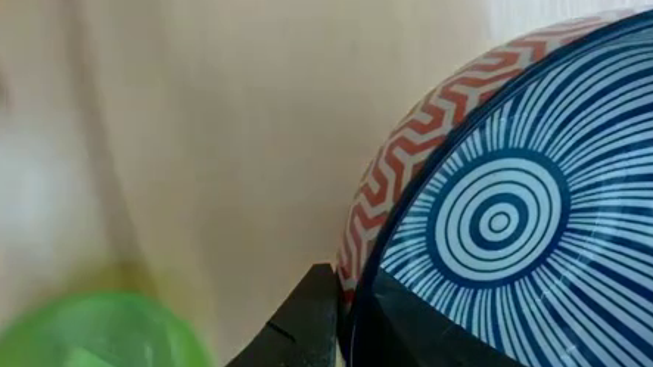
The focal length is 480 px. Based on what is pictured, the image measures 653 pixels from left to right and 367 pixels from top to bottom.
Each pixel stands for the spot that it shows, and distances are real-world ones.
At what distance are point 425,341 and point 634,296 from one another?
100 millimetres

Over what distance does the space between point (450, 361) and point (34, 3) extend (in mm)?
263

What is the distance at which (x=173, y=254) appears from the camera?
0.268 meters

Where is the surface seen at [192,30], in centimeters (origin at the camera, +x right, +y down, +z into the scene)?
(-7.4, -8.4, 26.6)

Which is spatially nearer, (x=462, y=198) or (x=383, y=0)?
(x=462, y=198)

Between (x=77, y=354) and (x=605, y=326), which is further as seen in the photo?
(x=77, y=354)

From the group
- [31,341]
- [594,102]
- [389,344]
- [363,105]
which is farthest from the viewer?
[363,105]

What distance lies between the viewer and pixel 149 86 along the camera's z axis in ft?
0.851

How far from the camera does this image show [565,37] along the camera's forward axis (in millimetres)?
97

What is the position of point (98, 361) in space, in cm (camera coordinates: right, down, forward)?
(-12.5, 9.7, 25.3)

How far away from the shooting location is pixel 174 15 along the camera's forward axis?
0.862ft

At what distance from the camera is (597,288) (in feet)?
0.464

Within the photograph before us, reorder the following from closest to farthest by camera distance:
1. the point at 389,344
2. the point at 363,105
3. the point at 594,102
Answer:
the point at 389,344 < the point at 594,102 < the point at 363,105

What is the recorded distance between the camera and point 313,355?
6.4cm

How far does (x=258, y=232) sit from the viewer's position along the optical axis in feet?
0.935

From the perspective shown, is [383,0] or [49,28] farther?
[383,0]

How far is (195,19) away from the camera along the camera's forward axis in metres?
0.267

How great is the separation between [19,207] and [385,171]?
21.8cm

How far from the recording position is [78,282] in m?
0.251

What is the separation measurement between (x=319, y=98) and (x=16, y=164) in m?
0.168

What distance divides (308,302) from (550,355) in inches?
3.70

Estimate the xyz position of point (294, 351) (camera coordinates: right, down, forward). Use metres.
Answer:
(-0.005, 0.023, 0.066)

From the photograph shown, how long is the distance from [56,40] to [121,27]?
0.107 feet
